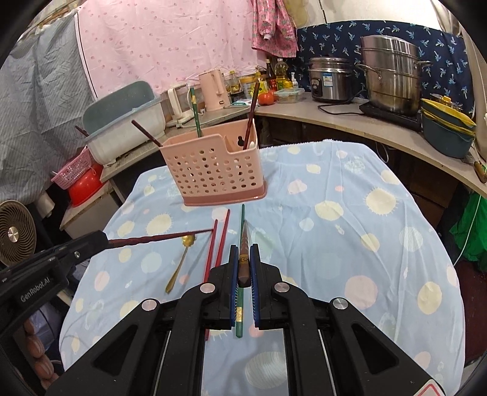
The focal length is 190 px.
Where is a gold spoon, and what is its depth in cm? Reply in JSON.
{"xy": [188, 239], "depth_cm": 32.1}
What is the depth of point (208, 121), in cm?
79.3
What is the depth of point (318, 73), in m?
0.739
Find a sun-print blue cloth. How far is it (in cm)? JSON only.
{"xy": [340, 227], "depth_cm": 26.8}
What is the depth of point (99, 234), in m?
0.130
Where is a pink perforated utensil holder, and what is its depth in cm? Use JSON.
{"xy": [212, 171], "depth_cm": 34.5}
